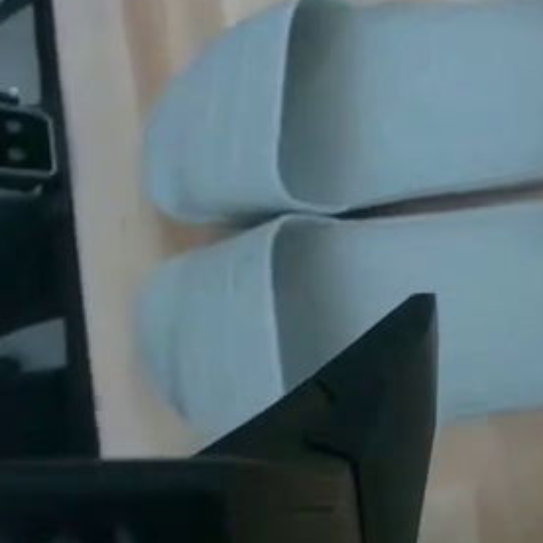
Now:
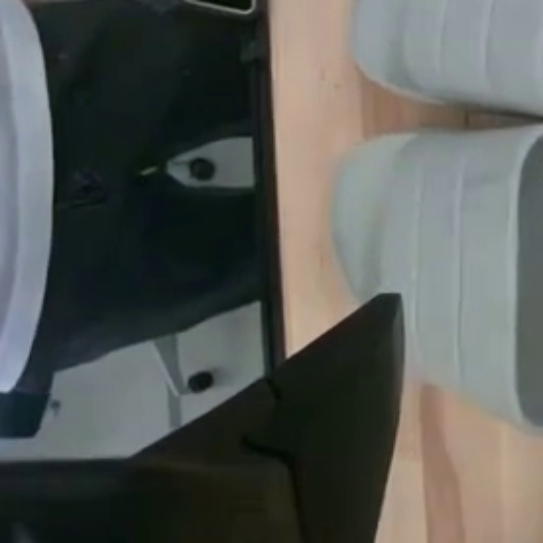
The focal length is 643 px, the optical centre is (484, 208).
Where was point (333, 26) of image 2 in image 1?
[129, 176]
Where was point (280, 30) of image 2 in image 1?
[81, 186]
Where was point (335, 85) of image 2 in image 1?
[134, 224]
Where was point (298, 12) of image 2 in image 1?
[96, 169]
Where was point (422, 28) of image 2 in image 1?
[193, 162]
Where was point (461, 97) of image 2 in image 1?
[230, 207]
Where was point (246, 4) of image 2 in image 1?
[47, 168]
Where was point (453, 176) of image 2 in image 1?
[225, 264]
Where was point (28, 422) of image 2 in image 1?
out of view
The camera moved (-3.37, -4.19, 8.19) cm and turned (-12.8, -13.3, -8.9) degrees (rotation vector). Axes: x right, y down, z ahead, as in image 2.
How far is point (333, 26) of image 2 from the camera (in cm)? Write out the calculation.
In image 1: (129, 176)
Lens distortion: small
With the camera's turn undone = (129, 176) rotated by (12.8, 13.3, 8.9) degrees = (313, -4)
Disparity in y = -4 − 26 = -30 px
Pixels from centre = -4 − 208 = -212 px
Depth = (focal length × move down − pixels from centre × move ahead) / disparity = (643 × (-4.19) − (-212) × 8.19) / (-30) = (-2694.17 − (-1736.28)) / (-30) = -957.89 / (-30) = 31.9 cm
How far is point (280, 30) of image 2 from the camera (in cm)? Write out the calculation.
In image 1: (81, 186)
Lens distortion: small
With the camera's turn undone = (81, 186) rotated by (12.8, 13.3, 8.9) degrees = (272, 1)
Disparity in y = 1 − 30 = -29 px
Pixels from centre = 1 − 208 = -207 px
Depth = (focal length × move down − pixels from centre × move ahead) / disparity = (643 × (-4.19) − (-207) × 8.19) / (-29) = (-2694.17 − (-1695.33)) / (-29) = -998.84 / (-29) = 34.4 cm
